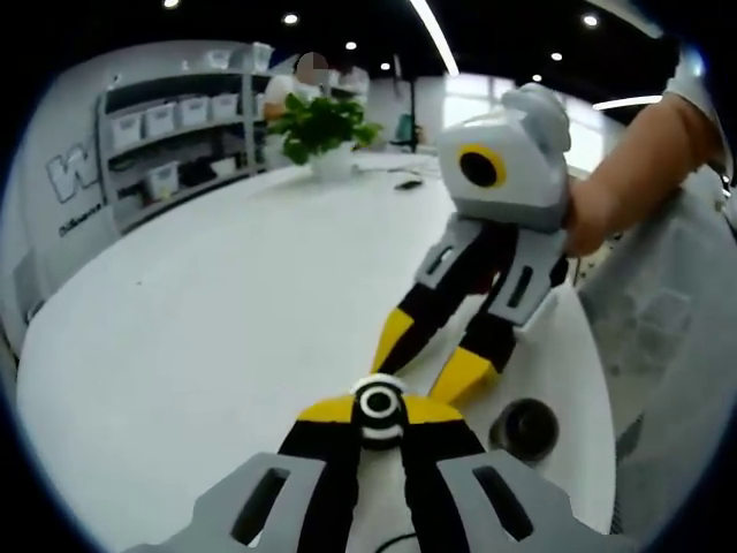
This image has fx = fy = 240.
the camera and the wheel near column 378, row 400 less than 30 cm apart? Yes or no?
yes
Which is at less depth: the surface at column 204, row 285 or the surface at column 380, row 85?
surface at column 204, row 285
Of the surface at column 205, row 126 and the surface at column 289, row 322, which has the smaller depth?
surface at column 289, row 322
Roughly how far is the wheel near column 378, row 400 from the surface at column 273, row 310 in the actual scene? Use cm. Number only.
13.5
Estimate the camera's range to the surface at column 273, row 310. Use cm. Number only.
21.0
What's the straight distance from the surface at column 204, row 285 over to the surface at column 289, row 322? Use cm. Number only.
14.7
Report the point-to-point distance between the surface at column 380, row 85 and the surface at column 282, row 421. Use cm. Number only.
556.1
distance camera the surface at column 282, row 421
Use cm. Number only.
12.4
